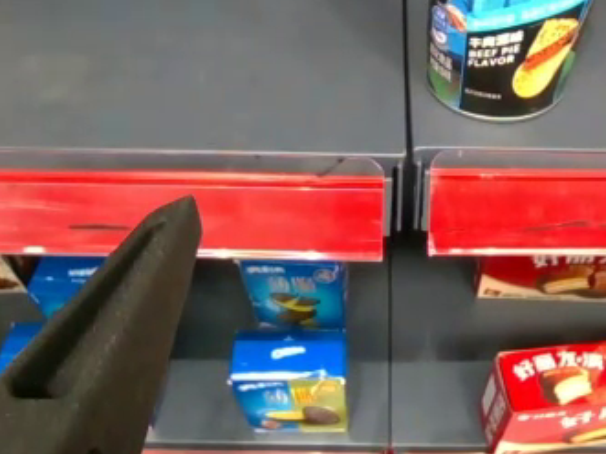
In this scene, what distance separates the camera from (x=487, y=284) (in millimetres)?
595

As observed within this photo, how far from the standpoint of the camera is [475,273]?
62.9 centimetres

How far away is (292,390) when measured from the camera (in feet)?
1.567

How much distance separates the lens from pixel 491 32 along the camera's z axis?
8.68 inches

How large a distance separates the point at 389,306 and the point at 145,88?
0.396 metres

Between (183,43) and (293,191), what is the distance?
10.7 cm

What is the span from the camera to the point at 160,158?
10.23 inches

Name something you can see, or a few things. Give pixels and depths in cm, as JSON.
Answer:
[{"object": "green can", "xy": [519, 10], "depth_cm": 21.2}]

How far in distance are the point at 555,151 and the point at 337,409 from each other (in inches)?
12.85

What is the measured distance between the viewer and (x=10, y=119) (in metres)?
0.281

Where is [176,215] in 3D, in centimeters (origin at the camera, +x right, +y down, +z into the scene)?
(-2.3, -0.2, 11.7)

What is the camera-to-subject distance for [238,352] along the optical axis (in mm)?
475

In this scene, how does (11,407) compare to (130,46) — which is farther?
(130,46)

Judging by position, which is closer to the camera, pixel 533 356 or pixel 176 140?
pixel 176 140

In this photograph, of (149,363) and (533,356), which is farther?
(533,356)

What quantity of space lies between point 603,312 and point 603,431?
0.470ft

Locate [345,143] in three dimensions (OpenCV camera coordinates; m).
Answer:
(0.018, -0.034, 0.252)

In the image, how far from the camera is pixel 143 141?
0.868 feet
